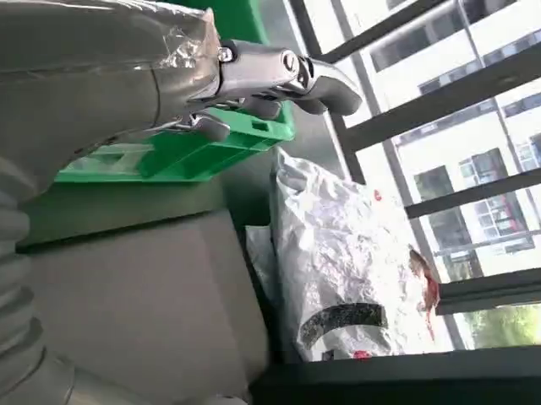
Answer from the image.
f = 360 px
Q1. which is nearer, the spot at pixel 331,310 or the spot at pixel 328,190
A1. the spot at pixel 331,310

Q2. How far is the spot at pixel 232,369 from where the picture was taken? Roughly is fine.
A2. 28cm

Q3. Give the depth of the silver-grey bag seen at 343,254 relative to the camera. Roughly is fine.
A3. 37cm

